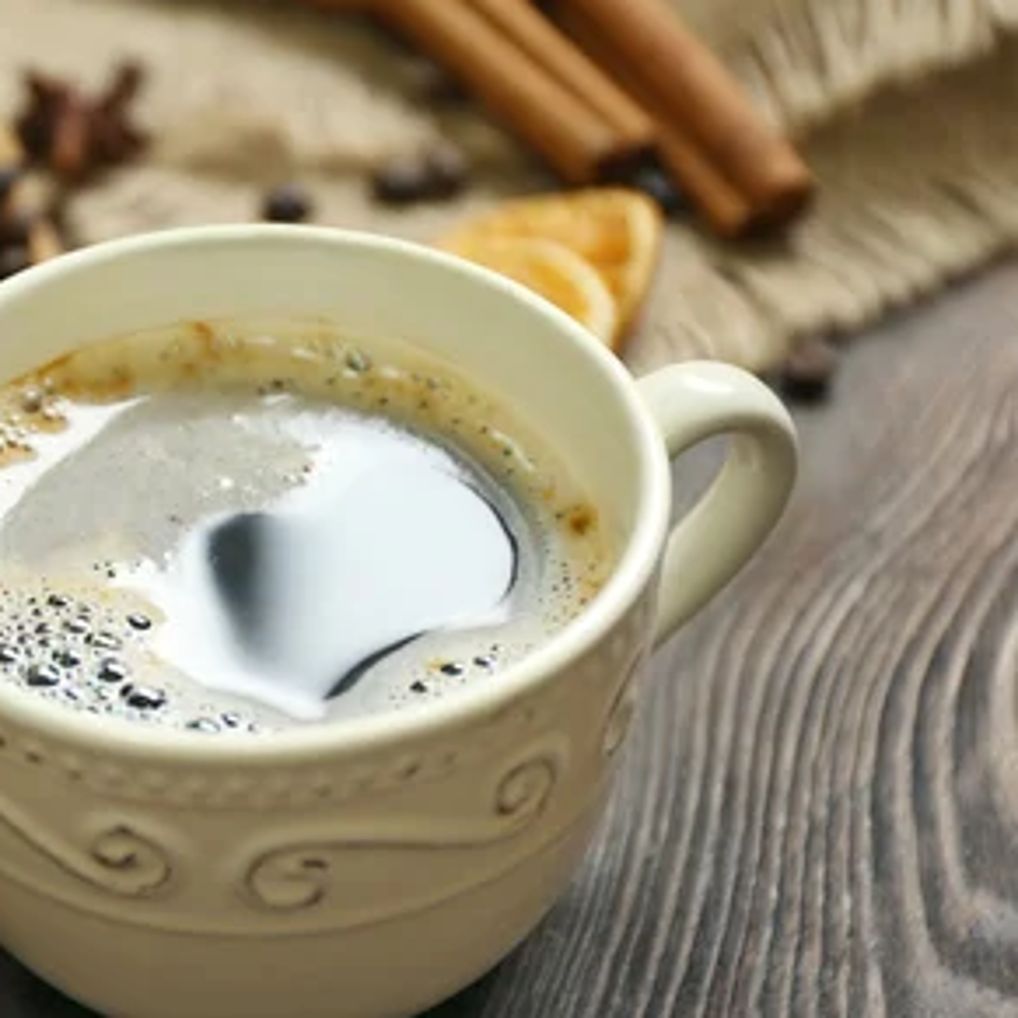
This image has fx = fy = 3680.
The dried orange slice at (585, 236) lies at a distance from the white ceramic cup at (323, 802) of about 207 millimeters.
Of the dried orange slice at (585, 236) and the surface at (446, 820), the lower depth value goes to the surface at (446, 820).
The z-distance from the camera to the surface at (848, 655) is 559 millimeters.
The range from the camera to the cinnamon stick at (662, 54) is 668 millimeters.
